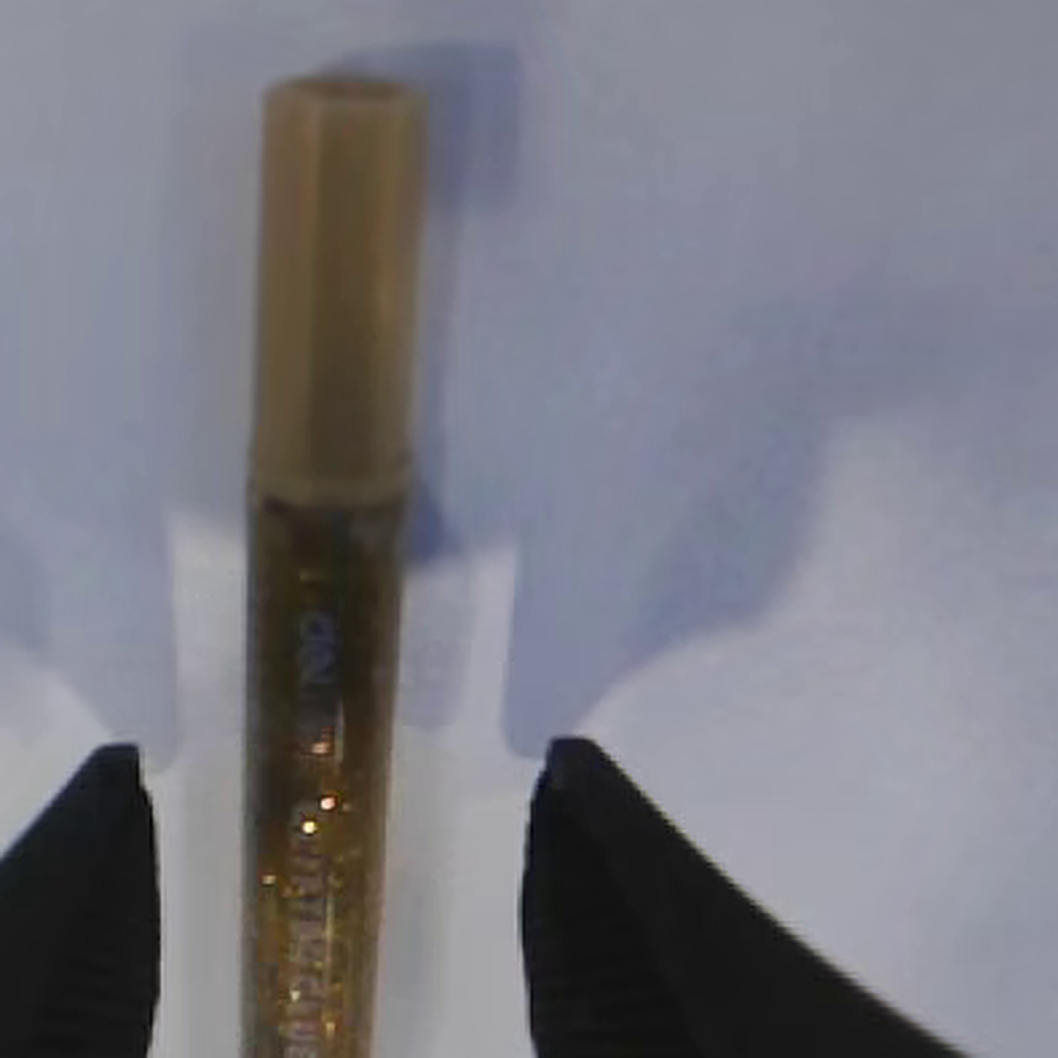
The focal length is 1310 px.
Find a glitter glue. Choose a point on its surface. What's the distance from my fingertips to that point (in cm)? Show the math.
Where the fingertips would meet: at (336, 781), depth ~ 12.1 cm
Glitter glue: at (322, 719), depth ~ 12.1 cm
Ahead = object depth - fingertip depth = 12.1 - 12.1 = 0.0 cm
Right of the fingertips ~ -0.1 cm
Down from the fingertips ~ -0.6 cm
Straight-line distance = sqrt(ahead**2 + right**2 + down**2) = sqrt(0.0**2 + (-0.1)**2 + (-0.6)**2) = 0.6 cm
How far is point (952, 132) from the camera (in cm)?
10.8
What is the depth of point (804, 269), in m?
0.11
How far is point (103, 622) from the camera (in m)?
0.13
